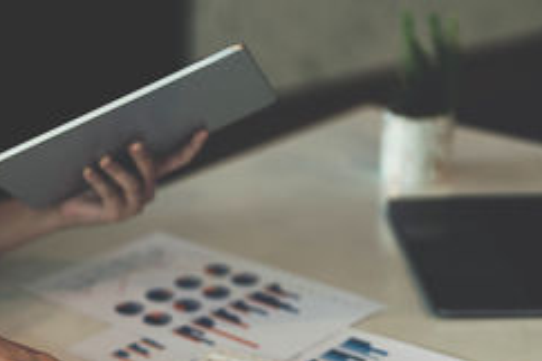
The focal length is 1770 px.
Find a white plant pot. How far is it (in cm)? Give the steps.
Position in the image: (413, 151)
Endpoints: (386, 193), (444, 115)
Apparent size = sqrt((444 - 386)**2 + (193 - 115)**2) = 97 px
Physical size ~ 9.4 cm
Distance from the camera = focal length * physical size / apparent size = 1770 * 9.4 / 97 = 171.5 cm
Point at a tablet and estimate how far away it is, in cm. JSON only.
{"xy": [133, 122], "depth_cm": 143.0}
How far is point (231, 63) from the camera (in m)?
1.41
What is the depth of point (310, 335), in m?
1.41
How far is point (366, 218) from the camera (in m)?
1.66
